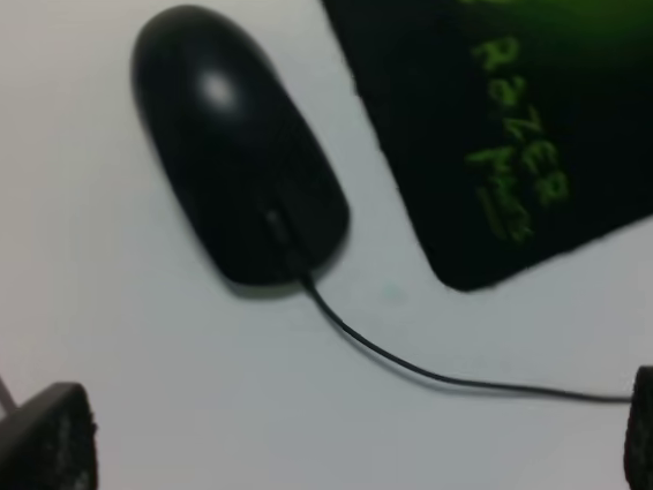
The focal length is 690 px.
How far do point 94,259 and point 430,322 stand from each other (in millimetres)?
144

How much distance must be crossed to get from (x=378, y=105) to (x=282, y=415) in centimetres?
13.8

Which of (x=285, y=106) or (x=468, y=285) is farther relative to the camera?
(x=468, y=285)

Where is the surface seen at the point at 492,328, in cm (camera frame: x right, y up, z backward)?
(7.3, -3.6, -30.4)

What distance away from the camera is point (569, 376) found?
0.31m

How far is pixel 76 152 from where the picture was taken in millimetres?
283

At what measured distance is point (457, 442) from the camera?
306 mm

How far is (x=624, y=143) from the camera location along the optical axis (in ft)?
0.99

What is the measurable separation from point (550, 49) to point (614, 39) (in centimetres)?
2.8

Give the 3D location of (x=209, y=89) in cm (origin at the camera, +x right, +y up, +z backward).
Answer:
(-4.2, 5.5, -24.9)

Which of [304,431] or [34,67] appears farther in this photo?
[304,431]

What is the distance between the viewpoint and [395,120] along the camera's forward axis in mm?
292

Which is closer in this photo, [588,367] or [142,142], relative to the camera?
[142,142]

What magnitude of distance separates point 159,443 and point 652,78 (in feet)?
0.86

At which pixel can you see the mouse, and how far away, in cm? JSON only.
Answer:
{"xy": [237, 209], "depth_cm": 25.9}

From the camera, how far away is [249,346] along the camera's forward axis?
29.6cm

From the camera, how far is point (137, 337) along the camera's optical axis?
291mm

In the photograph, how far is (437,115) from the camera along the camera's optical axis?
294 mm
